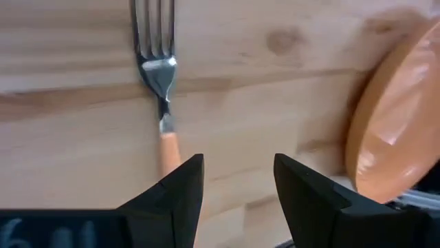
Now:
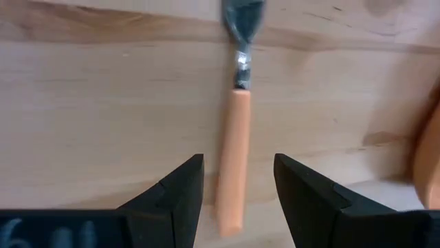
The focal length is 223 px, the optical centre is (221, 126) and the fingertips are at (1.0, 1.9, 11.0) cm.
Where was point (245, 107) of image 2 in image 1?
[174, 144]
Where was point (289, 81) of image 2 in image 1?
[213, 116]
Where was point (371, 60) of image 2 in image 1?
[285, 87]
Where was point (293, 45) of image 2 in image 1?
[210, 88]
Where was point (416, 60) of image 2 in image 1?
[325, 81]
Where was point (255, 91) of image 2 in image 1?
[183, 129]
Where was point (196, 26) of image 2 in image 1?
[118, 90]
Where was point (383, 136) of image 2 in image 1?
[314, 143]
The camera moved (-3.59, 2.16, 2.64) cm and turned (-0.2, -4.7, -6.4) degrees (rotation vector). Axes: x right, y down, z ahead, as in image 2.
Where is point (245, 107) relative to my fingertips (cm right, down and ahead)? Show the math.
Match in image 1: (174, 144)
Lens distortion: small
With the camera's turn undone = (174, 144) rotated by (0.2, 4.7, 6.4) degrees = (191, 139)
Parallax in x = 191 - 245 = -54 px
Pixels from centre = 191 - 221 = -30 px
Depth = (focal length * move right - pixels from centre * move ahead) / parallax = (223 * (-3.59) - (-30) * 2.64) / (-54) = (-800.57 - (-79.2)) / (-54) = -721.37 / (-54) = 13.4 cm
Right of the camera = (x - centre x) * depth / focal length = (245 - 221) * 13.4 / 223 = 1.4 cm
Down from the camera = (y - centre y) * depth / focal length = (107 - 126) * 13.4 / 223 = -1.1 cm
From the fingertips = (right, down, depth) - fingertips = (1.4, -1.1, 13.4) - (1.0, 1.9, 11.0) = (0.4, -3.0, 2.4) cm
Is that point where the fingertips would close? no
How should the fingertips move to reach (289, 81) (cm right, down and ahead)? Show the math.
Match in image 1: (213, 116)
Lens distortion: small
With the camera's turn undone = (213, 116) rotated by (0.2, 4.7, 6.4) degrees = (232, 115)
Parallax in x = 232 - 289 = -57 px
Pixels from centre = 232 - 221 = 11 px
Depth = (focal length * move right - pixels from centre * move ahead) / parallax = (223 * (-3.59) - 11 * 2.64) / (-57) = (-800.57 - 29.04) / (-57) = -829.61 / (-57) = 14.6 cm
Right of the camera = (x - centre x) * depth / focal length = (289 - 221) * 14.6 / 223 = 4.5 cm
Down from the camera = (y - centre y) * depth / focal length = (81 - 126) * 14.6 / 223 = -2.9 cm
From the fingertips = (right, down, depth) - fingertips = (4.5, -2.9, 14.6) - (1.0, 1.9, 11.0) = (3.5, -4.8, 3.6) cm
Is that point where the fingertips would close? no
